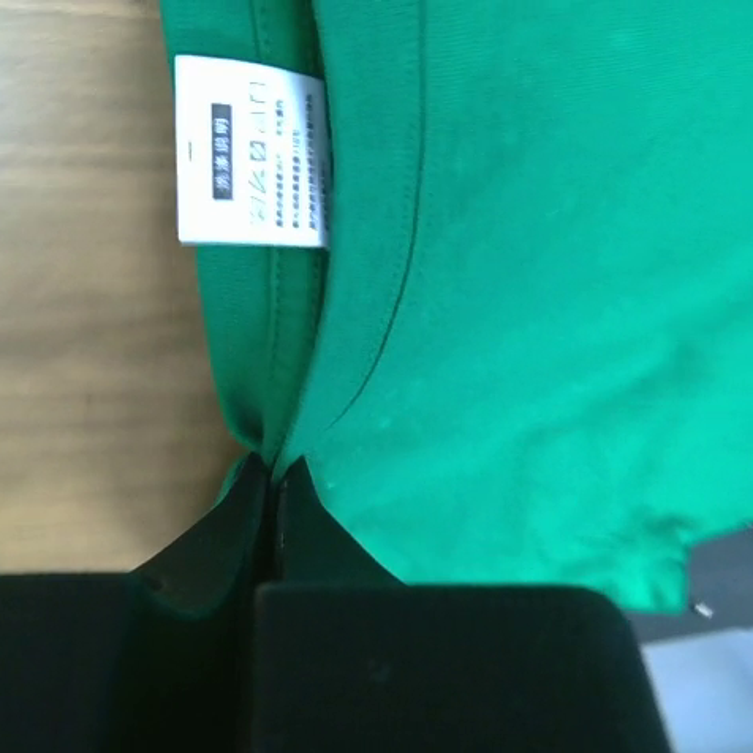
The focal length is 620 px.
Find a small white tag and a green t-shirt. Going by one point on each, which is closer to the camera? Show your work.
Small white tag: pixel (252, 119), depth ≈ 12.1 cm
Green t-shirt: pixel (532, 372), depth ≈ 19.2 cm
Compare the depths: 12.1 < 19.2
Closer to the camera: small white tag
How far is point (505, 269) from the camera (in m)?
0.163
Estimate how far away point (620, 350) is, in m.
0.198
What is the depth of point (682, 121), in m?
0.150
